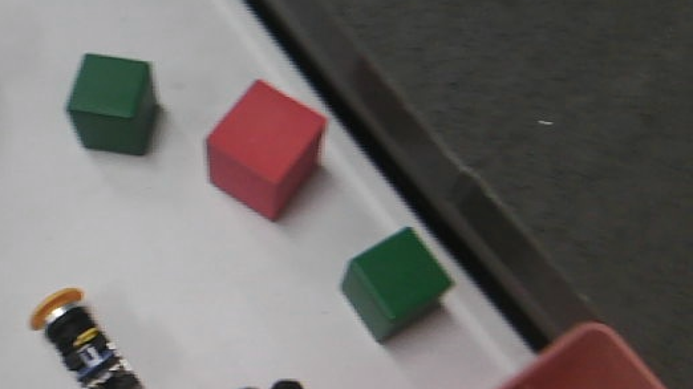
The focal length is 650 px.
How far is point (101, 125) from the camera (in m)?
0.46
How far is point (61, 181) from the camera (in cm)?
48.3
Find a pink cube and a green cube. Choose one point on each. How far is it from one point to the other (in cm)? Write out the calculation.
Pink cube: at (263, 145), depth: about 42.8 cm
Green cube: at (393, 282), depth: about 40.5 cm
Offset across the image: about 12.0 cm
Depth offset = 42.8 - 40.5 = 2.3 cm
Total distance = sqrt(offset across the image^2 + depth offset^2) = sqrt(12.0^2 + 2.3^2) = 12.2 cm
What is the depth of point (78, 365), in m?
0.40
